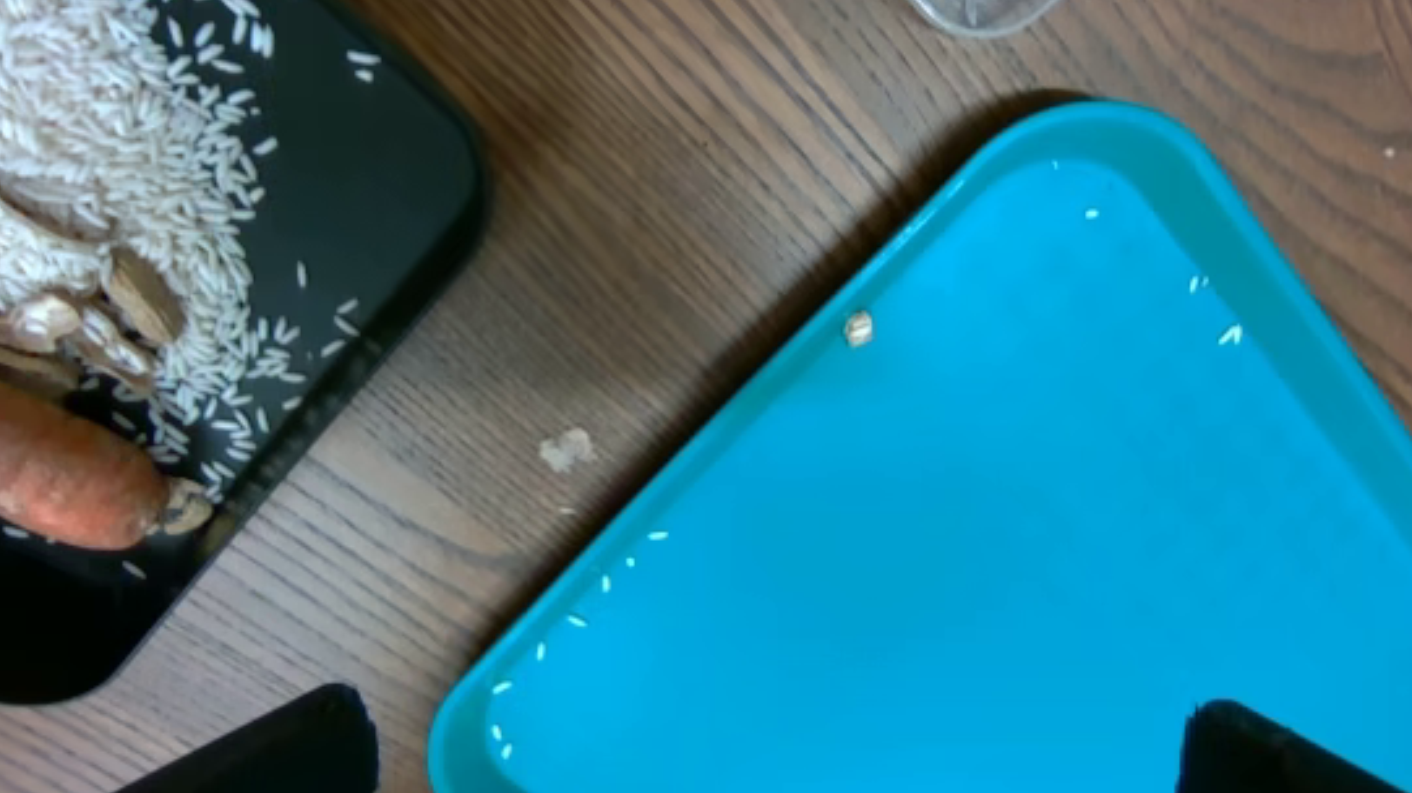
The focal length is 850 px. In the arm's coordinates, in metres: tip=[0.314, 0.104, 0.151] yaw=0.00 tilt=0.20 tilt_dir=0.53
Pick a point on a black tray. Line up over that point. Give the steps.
Black tray: at (374, 207)
Going straight down, the gripper lands at: (683, 358)
Offset right in the image ≈ -0.076 m
Offset up in the image ≈ 0.043 m
Image right, in the arm's axes = (cos(yaw), sin(yaw)) = (cos(0.00), sin(0.00)) = (1.000, 0.000)
Image up, in the arm's axes = (-sin(yaw), cos(yaw)) = (0.000, 1.000)
Move = offset right × image right + offset up × image up = -0.076 × (1.000, 0.000) + 0.043 × (0.000, 1.000) = (-0.076, 0.043) m
Target = tip + move = (0.314, 0.104) + (-0.076, 0.043) = (0.238, 0.147) m
Distance to move = √((-0.076)² + 0.043²) = 0.087 m
Lined up already (within 0.02 m)? 0.087 ≥ 0.02, so no
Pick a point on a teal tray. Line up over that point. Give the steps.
Teal tray: at (1042, 520)
Going straight down, the gripper lands at: (683, 358)
Offset right in the image ≈ 0.116 m
Offset up in the image ≈ -0.058 m
Image right, in the arm's axes = (cos(yaw), sin(yaw)) = (cos(0.00), sin(0.00)) = (1.000, 0.000)
Image up, in the arm's axes = (-sin(yaw), cos(yaw)) = (0.000, 1.000)
Move = offset right × image right + offset up × image up = 0.116 × (1.000, 0.000) + (-0.058) × (0.000, 1.000) = (0.116, -0.058) m
Target = tip + move = (0.314, 0.104) + (0.116, -0.058) = (0.430, 0.046) m
Distance to move = √(0.116² + (-0.058)²) = 0.130 m
Lined up already (within 0.02 m)? 0.130 ≥ 0.02, so no
